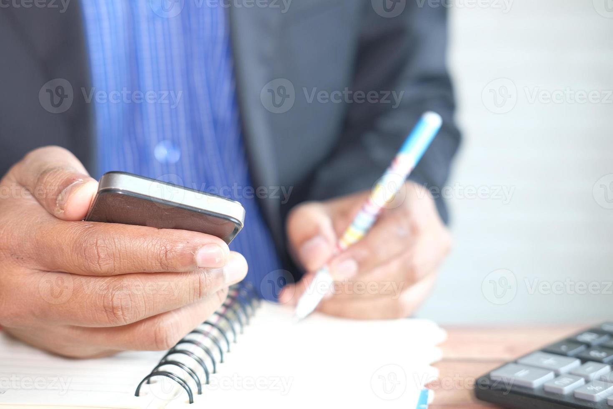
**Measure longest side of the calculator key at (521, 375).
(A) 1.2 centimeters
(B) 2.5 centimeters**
B

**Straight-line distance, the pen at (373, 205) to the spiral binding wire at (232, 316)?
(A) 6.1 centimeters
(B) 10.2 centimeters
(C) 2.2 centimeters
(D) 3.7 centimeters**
B

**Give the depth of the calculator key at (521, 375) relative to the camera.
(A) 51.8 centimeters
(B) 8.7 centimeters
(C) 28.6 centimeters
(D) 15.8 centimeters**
C

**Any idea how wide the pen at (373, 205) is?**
0.9 centimeters

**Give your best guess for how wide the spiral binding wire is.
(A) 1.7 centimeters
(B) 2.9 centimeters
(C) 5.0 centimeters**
A

